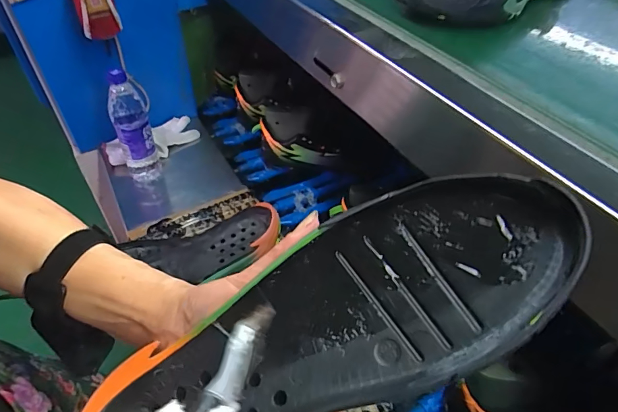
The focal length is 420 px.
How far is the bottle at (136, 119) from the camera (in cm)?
79.4
